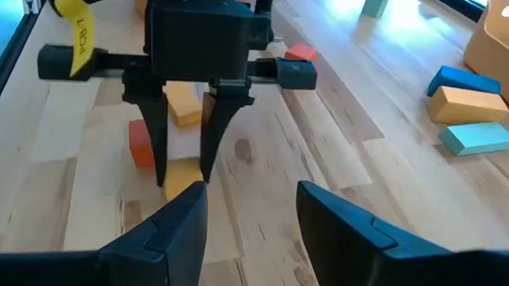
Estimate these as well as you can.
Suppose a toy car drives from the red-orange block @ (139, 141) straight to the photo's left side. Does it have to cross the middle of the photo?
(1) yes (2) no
2
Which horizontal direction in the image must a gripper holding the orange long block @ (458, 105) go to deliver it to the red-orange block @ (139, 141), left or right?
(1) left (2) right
1
